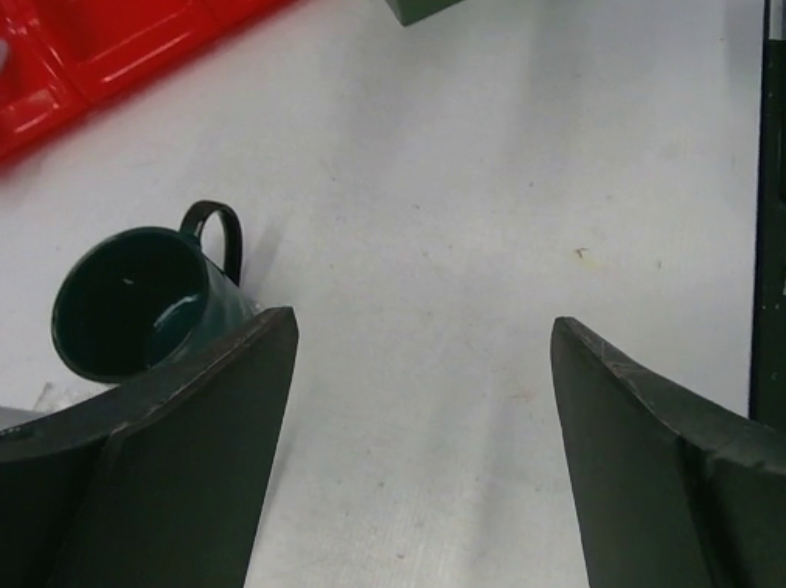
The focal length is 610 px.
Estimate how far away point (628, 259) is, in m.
0.39
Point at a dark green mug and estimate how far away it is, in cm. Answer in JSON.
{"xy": [145, 298], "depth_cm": 37.6}
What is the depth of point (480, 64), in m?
0.48
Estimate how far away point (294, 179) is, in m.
0.45
